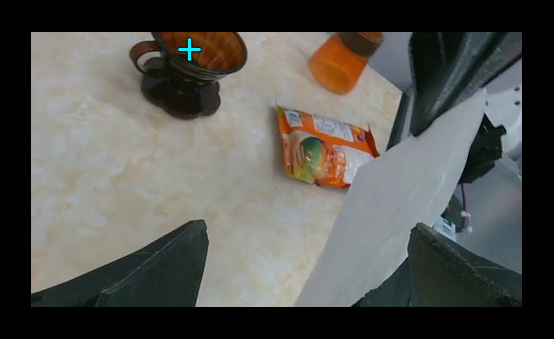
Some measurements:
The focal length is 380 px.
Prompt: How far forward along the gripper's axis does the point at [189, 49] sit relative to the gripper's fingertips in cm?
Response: 32.3 cm

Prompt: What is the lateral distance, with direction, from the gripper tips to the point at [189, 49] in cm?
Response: Left by 13.8 cm

